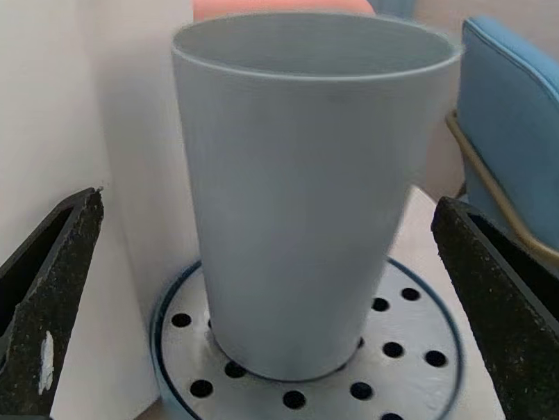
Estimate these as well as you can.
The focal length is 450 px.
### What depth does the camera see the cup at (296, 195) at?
12.5 cm.

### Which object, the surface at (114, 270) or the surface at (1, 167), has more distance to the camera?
The surface at (114, 270).

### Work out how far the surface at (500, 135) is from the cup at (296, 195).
70.1 cm.

